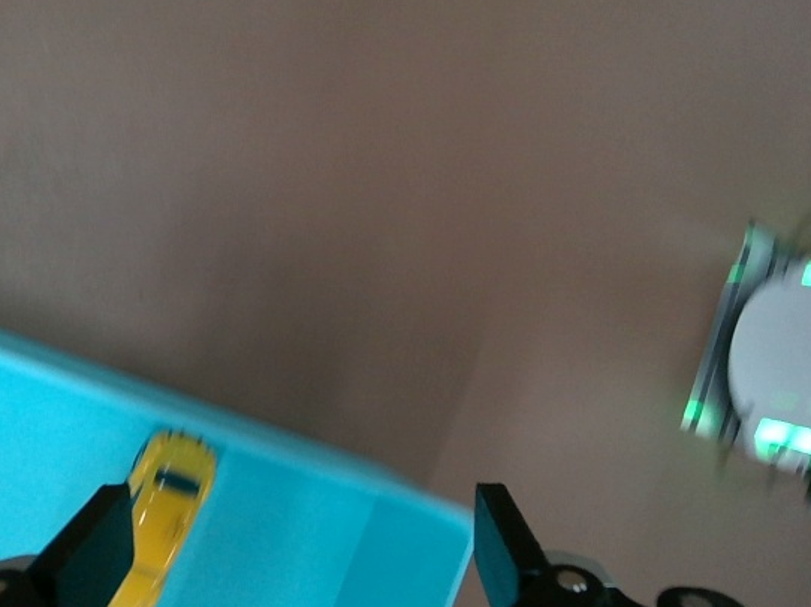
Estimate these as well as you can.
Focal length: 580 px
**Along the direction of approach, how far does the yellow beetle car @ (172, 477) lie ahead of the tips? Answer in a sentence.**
Measured along the approach axis, the fingertips are short of the yellow beetle car @ (172, 477) by 15.4 centimeters.

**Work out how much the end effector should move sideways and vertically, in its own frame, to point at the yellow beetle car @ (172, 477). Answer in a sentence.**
In the gripper frame, pointing the fingers straight at the yellow beetle car @ (172, 477) calls for a shift of 8.4 centimeters left and 6.5 centimeters down.

